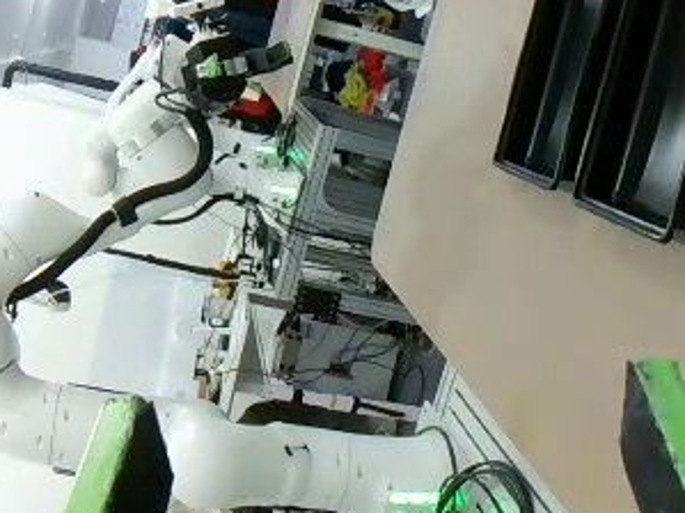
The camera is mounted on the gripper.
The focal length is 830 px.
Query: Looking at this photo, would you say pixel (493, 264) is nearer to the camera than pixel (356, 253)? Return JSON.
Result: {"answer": true}
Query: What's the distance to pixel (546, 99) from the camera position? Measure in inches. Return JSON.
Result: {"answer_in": 28.7}
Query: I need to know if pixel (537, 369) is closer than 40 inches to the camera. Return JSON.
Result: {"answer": true}
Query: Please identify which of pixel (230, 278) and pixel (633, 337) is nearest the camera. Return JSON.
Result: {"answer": "pixel (633, 337)"}
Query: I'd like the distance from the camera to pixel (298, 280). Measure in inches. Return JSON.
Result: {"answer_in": 111.9}
